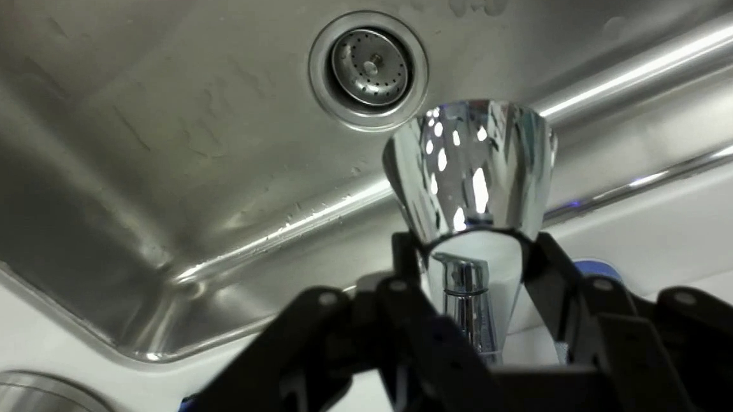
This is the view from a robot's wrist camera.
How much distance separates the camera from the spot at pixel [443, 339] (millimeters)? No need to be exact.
94 millimetres.
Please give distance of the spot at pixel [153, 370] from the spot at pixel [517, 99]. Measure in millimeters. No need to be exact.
469 millimetres.
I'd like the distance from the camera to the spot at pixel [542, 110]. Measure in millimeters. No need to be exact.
415 millimetres.
